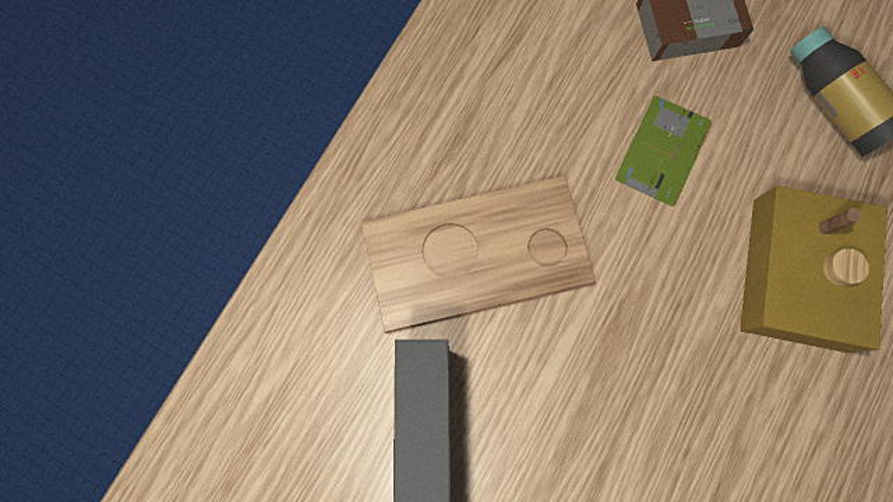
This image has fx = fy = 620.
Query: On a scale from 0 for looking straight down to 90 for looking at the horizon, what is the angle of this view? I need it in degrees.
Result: About 13°
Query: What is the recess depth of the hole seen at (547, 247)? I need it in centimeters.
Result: About 0.7 cm
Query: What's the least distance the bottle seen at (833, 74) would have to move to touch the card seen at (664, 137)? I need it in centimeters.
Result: About 8.1 cm
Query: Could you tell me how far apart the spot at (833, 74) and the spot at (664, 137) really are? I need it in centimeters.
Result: About 13.6 cm
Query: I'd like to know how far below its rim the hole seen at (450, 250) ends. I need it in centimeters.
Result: About 0.5 cm
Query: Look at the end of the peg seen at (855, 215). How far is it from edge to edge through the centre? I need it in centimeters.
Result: About 1.0 cm
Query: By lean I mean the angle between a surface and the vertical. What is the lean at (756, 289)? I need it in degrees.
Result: About 0°
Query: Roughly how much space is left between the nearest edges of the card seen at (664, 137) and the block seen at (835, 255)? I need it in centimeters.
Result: About 5.6 cm
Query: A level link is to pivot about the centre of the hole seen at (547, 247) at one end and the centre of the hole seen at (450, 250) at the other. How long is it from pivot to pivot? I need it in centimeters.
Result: About 7.7 cm
